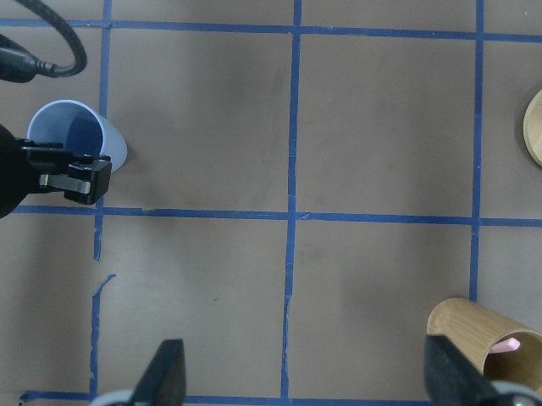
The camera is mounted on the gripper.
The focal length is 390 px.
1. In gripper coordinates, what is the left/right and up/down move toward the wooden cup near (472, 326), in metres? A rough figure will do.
Go 0.20 m right and 0.10 m down.
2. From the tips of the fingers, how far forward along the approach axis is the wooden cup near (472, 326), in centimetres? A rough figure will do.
Still 25 cm.
